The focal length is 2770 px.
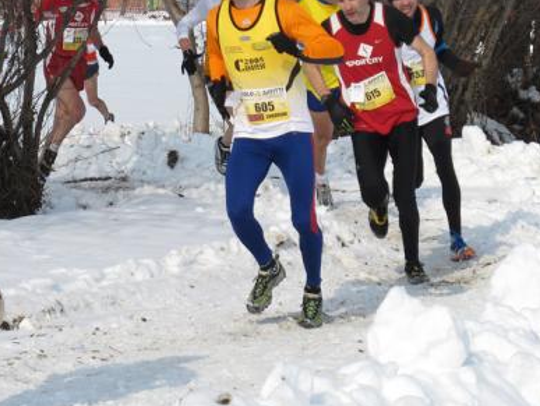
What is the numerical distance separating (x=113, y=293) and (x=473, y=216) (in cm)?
577

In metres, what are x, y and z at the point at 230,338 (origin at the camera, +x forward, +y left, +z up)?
(13.71, 0.19, -0.67)

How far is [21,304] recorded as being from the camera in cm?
1477

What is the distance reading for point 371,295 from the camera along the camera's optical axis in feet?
53.1

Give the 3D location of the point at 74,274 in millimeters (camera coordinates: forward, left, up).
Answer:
(16309, 1150, -419)

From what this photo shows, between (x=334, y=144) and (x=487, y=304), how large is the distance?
15.8m

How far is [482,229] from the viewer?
20180mm

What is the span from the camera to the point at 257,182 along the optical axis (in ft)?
46.4

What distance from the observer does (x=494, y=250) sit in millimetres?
18664

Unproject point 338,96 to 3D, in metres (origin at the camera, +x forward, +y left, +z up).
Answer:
(15.28, -0.38, 0.58)

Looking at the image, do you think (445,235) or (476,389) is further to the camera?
(445,235)

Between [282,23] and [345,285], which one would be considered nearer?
[282,23]

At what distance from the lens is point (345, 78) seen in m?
16.1

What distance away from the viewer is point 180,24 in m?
19.9

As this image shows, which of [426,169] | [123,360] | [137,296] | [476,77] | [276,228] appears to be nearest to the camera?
[123,360]

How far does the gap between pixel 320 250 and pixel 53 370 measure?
2.55m

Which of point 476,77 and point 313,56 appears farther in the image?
point 476,77

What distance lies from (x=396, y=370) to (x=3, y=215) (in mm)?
11020

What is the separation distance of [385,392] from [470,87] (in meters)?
22.8

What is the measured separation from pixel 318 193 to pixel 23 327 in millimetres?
6916

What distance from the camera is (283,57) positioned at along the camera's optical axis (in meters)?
13.8

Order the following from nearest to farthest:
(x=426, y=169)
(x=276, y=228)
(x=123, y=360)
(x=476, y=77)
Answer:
(x=123, y=360) → (x=276, y=228) → (x=426, y=169) → (x=476, y=77)

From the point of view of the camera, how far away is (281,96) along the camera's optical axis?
45.3ft
